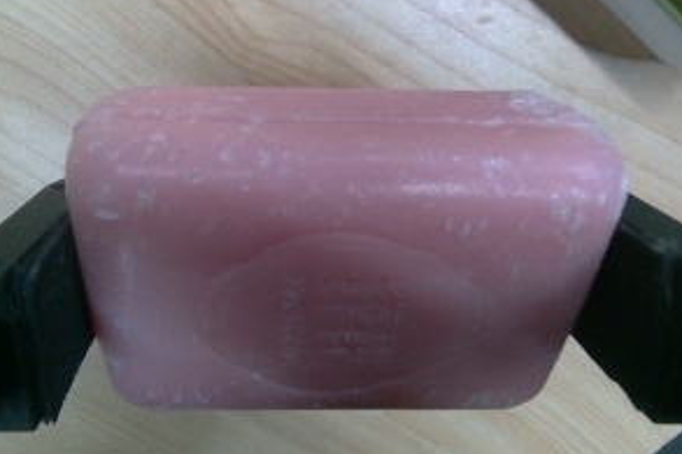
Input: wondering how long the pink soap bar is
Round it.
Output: close to 3 in
